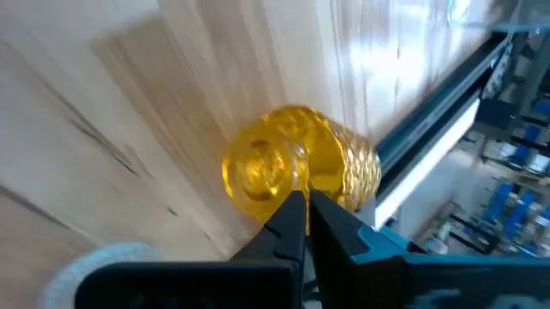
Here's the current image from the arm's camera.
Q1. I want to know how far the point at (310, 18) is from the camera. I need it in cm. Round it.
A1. 17 cm

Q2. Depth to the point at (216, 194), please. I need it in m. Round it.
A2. 0.18 m

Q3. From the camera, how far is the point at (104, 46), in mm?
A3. 110 mm

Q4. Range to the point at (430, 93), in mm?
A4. 341 mm

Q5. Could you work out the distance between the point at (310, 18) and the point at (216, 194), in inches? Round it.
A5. 5 in

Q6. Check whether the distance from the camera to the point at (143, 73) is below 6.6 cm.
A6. no

